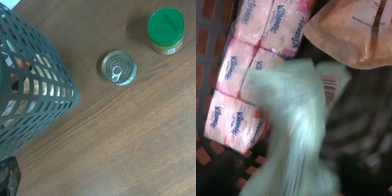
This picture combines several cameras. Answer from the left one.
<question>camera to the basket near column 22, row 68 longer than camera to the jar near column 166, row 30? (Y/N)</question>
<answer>N</answer>
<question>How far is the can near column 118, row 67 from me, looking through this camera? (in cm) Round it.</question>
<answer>roughly 42 cm</answer>
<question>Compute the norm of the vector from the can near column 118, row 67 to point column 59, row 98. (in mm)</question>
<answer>roughly 145 mm</answer>
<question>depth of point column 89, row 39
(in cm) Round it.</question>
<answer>roughly 49 cm</answer>
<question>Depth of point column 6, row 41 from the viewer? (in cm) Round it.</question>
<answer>roughly 28 cm</answer>
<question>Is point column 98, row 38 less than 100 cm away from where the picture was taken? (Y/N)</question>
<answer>Y</answer>
